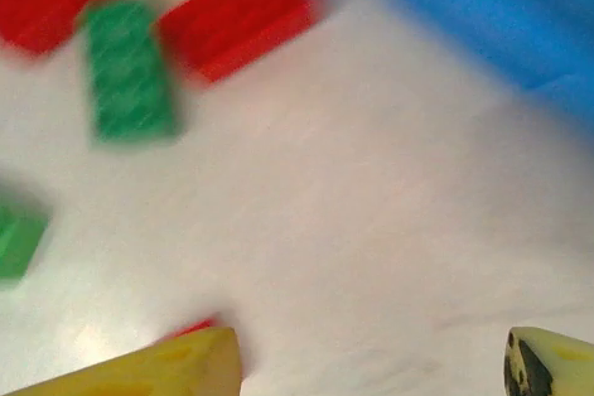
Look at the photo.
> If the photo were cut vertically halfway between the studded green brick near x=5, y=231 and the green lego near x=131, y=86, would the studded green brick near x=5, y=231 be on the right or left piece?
left
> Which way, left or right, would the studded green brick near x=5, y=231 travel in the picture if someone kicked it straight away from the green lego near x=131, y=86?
left
